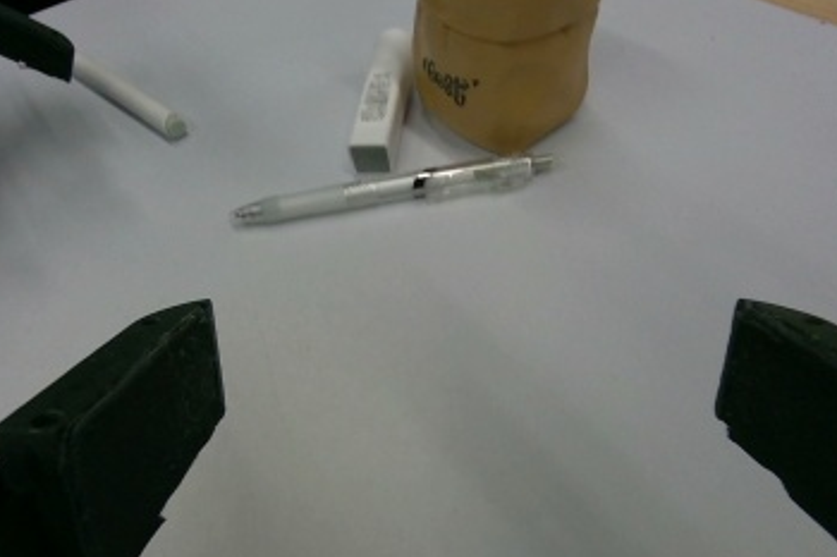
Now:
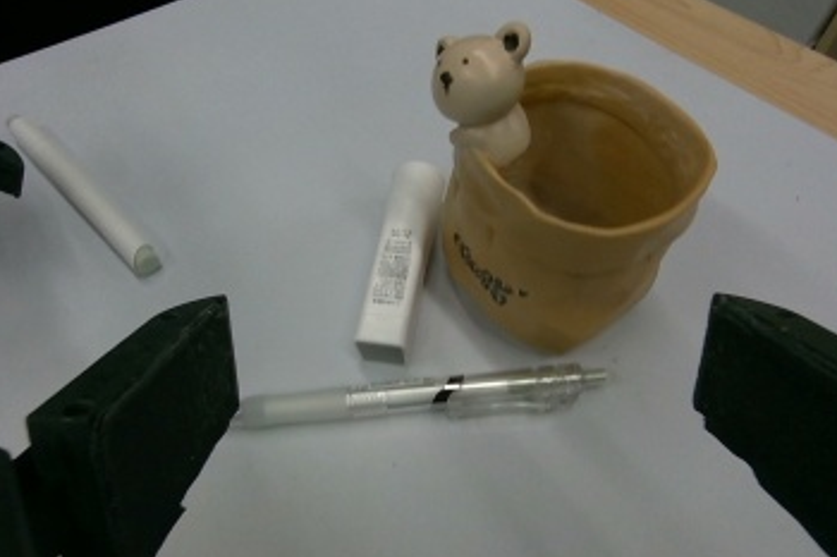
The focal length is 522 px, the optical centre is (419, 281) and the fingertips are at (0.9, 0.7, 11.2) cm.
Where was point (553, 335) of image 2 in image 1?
[507, 126]
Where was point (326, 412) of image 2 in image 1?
[328, 203]
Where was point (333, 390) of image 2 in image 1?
[333, 187]
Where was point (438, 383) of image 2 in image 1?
[416, 174]
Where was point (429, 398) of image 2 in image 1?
[410, 185]
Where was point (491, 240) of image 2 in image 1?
[446, 40]
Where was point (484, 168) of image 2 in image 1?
out of view
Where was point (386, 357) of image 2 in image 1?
[374, 167]
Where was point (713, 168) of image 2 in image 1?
out of view
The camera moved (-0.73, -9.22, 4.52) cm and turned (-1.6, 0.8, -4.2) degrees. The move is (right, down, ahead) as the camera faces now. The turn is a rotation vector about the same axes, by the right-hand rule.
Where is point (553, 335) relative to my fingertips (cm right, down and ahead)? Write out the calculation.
Match in image 1: (507, 126)
Lens distortion: small
With the camera's turn undone = (507, 126) rotated by (1.6, -0.8, 4.2) degrees = (512, 117)
Shift in y = 117 - 335 = -218 px
Pixels from centre = 117 - 281 = -164 px
Depth = (focal length × move down - pixels from centre × move ahead) / shift = (522 × (-9.22) - (-164) × 4.52) / (-218) = (-4812.84 - (-741.28)) / (-218) = -4071.56 / (-218) = 18.7 cm
Right of the camera = (x - centre x) × depth / focal length = (553 - 419) × 18.7 / 522 = 4.8 cm
Down from the camera = (y - centre y) × depth / focal length = (335 - 281) × 18.7 / 522 = 1.9 cm
From the fingertips = (right, down, depth) - fingertips = (4.8, 1.9, 18.7) - (0.9, 0.7, 11.2) = (3.9, 1.2, 7.5) cm
Between the fingers? no
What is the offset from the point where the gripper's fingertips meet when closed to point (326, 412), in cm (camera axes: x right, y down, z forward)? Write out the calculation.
Match in image 1: (328, 203)
Lens distortion: small
With the camera's turn undone = (328, 203) rotated by (1.6, -0.8, 4.2) degrees = (327, 181)
Shift in y = 181 - 412 = -231 px
Pixels from centre = 181 - 281 = -100 px
Depth = (focal length × move down - pixels from centre × move ahead) / shift = (522 × (-9.22) - (-100) × 4.52) / (-231) = (-4812.84 - (-452)) / (-231) = -4360.84 / (-231) = 18.9 cm
Right of the camera = (x - centre x) × depth / focal length = (326 - 419) × 18.9 / 522 = -3.4 cm
Down from the camera = (y - centre y) × depth / focal length = (412 - 281) × 18.9 / 522 = 4.7 cm
From the fingertips = (right, down, depth) - fingertips = (-3.4, 4.7, 18.9) - (0.9, 0.7, 11.2) = (-4.3, 4.0, 7.7) cm
Between the fingers? no
